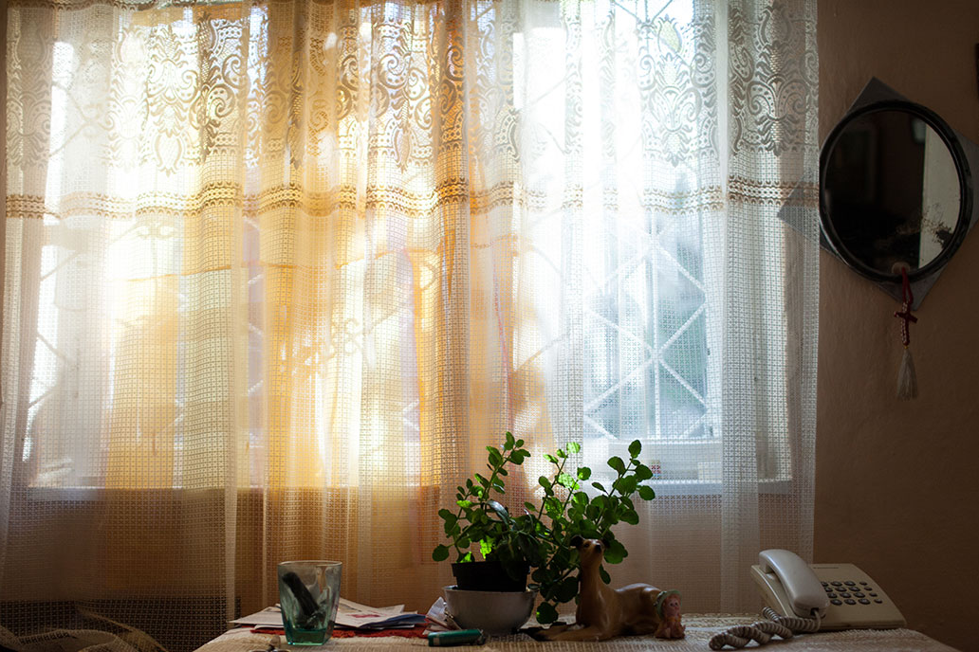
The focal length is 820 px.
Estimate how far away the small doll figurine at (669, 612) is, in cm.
135.7
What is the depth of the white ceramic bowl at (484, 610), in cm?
138.2
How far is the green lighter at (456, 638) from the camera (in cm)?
130.7
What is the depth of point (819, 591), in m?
1.462
